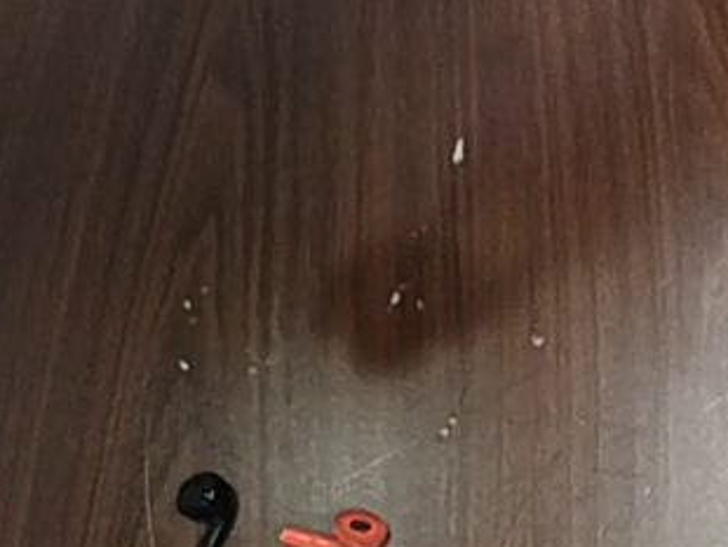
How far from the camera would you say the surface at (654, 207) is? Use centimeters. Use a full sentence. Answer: Measured from the camera, the surface at (654, 207) is 27.2 cm away.
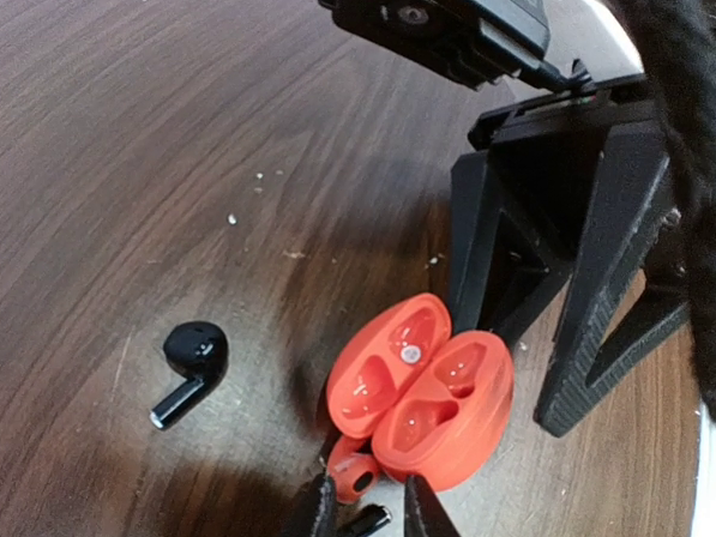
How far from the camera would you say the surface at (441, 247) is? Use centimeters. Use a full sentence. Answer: Measured from the camera, the surface at (441, 247) is 15.6 cm away.
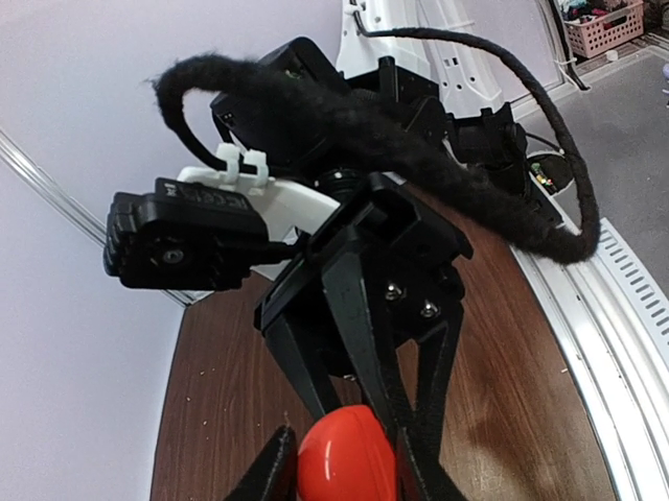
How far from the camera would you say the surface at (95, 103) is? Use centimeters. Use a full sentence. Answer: Measured from the camera, the surface at (95, 103) is 50.5 cm away.
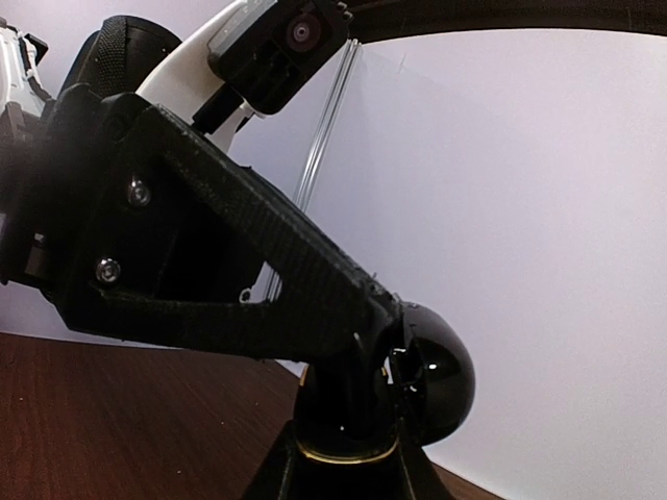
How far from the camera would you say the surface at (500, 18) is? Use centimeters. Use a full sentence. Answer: Measured from the camera, the surface at (500, 18) is 160.7 cm away.
